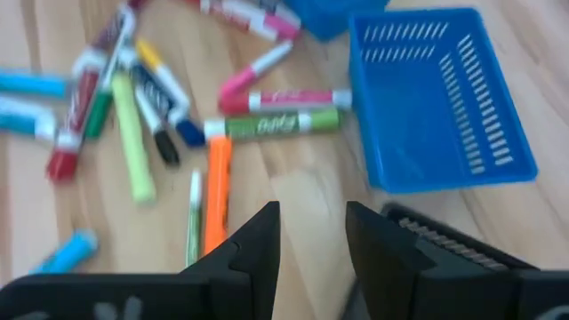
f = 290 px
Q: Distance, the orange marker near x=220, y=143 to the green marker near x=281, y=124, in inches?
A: 2 in
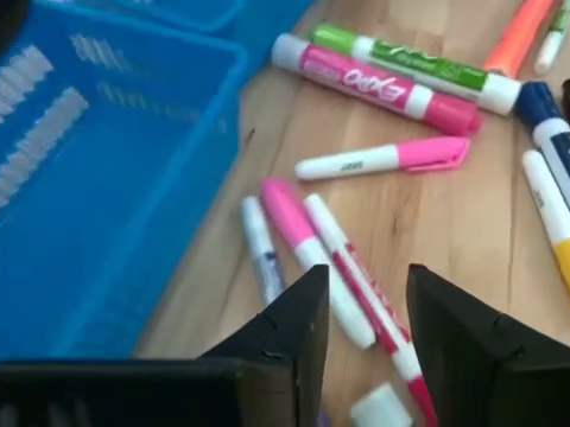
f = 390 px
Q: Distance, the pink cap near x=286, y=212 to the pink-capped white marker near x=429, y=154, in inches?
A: 3 in
